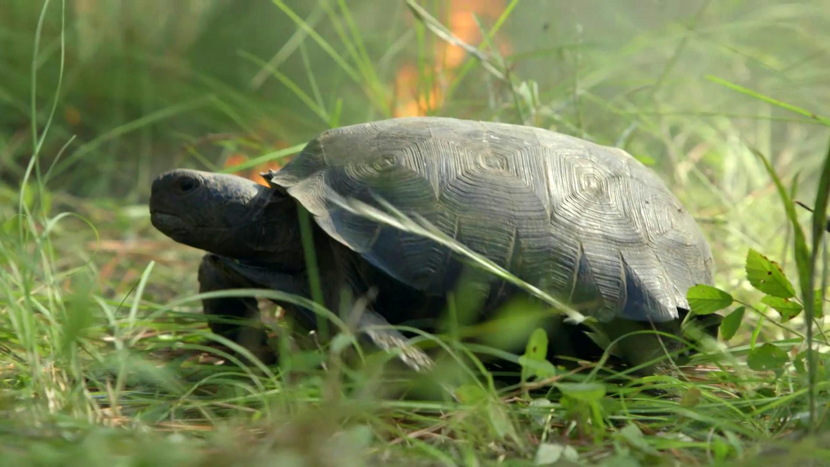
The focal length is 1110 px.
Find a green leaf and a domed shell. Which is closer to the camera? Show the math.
Green leaf: pixel (536, 357), depth ≈ 57.8 cm
Domed shell: pixel (506, 210), depth ≈ 65.1 cm
Comparison: 57.8 < 65.1
Closer: green leaf
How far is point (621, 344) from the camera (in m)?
0.668
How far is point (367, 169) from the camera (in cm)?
66.0
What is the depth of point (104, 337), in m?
0.716
